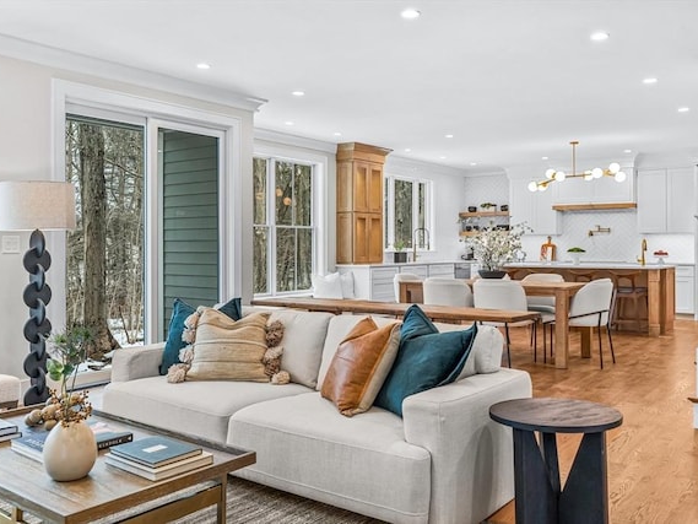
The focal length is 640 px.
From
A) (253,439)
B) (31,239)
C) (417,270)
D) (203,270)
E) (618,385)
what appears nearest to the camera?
(253,439)

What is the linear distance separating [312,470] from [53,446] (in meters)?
1.05

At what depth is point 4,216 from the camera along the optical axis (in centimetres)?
426

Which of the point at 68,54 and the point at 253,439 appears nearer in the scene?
the point at 253,439

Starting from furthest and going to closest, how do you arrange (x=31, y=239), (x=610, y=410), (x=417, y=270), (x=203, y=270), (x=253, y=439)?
(x=417, y=270) → (x=203, y=270) → (x=31, y=239) → (x=253, y=439) → (x=610, y=410)

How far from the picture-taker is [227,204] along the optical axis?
21.0 feet

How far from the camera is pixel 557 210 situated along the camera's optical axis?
1125cm

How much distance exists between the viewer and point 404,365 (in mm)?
2832

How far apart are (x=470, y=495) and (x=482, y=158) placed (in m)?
8.89

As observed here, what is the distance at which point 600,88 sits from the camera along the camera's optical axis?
6.12m

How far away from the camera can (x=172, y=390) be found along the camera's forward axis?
3328mm

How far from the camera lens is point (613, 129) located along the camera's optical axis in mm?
8221

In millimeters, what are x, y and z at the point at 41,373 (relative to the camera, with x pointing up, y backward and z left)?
(-777, -4503, 2142)

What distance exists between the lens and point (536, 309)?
22.2ft

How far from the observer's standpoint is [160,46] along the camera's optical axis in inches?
192

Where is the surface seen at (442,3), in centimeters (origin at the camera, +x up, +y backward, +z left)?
(161, -399, -58)

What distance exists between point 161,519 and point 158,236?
4.07 metres

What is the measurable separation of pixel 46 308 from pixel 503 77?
13.9 feet

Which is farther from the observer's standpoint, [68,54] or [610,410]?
[68,54]

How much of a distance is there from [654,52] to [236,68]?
3.36 m

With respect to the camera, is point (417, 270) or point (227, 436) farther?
point (417, 270)

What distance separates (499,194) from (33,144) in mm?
8998

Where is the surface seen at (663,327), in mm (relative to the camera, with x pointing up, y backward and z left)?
(-846, -8348, -4085)
